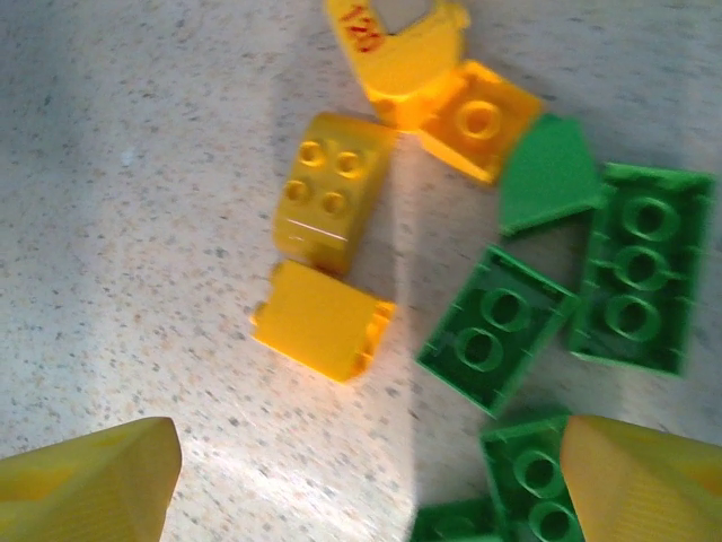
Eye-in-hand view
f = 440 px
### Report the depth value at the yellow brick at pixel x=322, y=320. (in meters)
0.151 meters.

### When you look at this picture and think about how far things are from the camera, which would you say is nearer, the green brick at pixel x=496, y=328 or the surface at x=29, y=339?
The green brick at pixel x=496, y=328.

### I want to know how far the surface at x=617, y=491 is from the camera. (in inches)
2.9 inches.

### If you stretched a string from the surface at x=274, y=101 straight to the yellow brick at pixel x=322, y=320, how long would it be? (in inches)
4.3 inches.

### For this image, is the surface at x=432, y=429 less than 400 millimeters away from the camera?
Yep.

